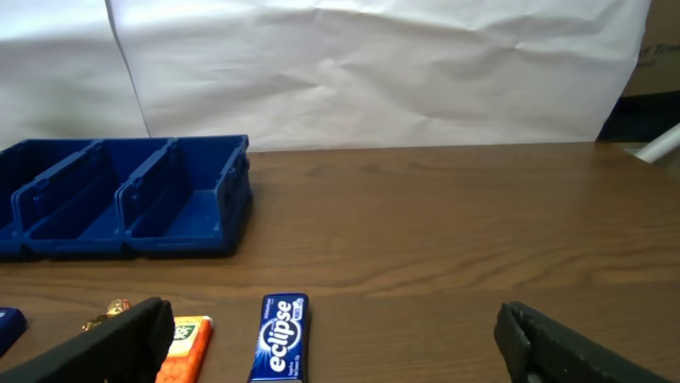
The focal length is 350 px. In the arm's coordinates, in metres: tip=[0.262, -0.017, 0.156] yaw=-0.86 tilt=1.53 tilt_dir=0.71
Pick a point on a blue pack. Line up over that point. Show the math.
Blue pack: pixel (278, 339)
Where the gripper would land: below the image
Offset right in the image ≈ -0.050 m
Offset up in the image ≈ 0.098 m
Image right, in the arm's axes = (cos(yaw), sin(yaw)) = (cos(-0.86), sin(-0.86)) = (0.652, -0.758)
Image up, in the arm's axes = (-sin(yaw), cos(yaw)) = (0.758, 0.652)
Move = offset right × image right + offset up × image up = -0.050 × (0.652, -0.758) + 0.098 × (0.758, 0.652) = (0.042, 0.102) m
Goal = tip + move = (0.262, -0.017) + (0.042, 0.102) = (0.304, 0.085) m
Distance to move = √(0.042² + 0.102²) = 0.110 m
Lined up before moving (within 0.02 m)? 0.110 ≥ 0.02, so no
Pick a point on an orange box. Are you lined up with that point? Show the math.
Orange box: pixel (187, 340)
Where the gripper would land: below the image
Offset right in the image ≈ -0.121 m
Offset up in the image ≈ 0.100 m
Image right, in the arm's axes = (cos(yaw), sin(yaw)) = (cos(-0.86), sin(-0.86)) = (0.652, -0.758)
Image up, in the arm's axes = (-sin(yaw), cos(yaw)) = (0.758, 0.652)
Move = offset right × image right + offset up × image up = -0.121 × (0.652, -0.758) + 0.100 × (0.758, 0.652) = (-0.003, 0.157) m
Goal = tip + move = (0.262, -0.017) + (-0.003, 0.157) = (0.259, 0.140) m
Distance to move = √((-0.003)² + 0.157²) = 0.157 m
Lined up (within 0.02 m)? 0.157 ≥ 0.02, so no
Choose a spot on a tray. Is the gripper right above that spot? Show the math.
Tray: pixel (191, 207)
Where the gripper would land: below the image
Offset right in the image ≈ -0.203 m
Offset up in the image ≈ 0.312 m
Image right, in the arm's axes = (cos(yaw), sin(yaw)) = (cos(-0.86), sin(-0.86)) = (0.652, -0.758)
Image up, in the arm's axes = (-sin(yaw), cos(yaw)) = (0.758, 0.652)
Move = offset right × image right + offset up × image up = -0.203 × (0.652, -0.758) + 0.312 × (0.758, 0.652) = (0.104, 0.357) m
Goal = tip + move = (0.262, -0.017) + (0.104, 0.357) = (0.366, 0.340) m
Distance to move = √(0.104² + 0.357²) = 0.372 m
Lined up (within 0.02 m)? 0.372 ≥ 0.02, so no
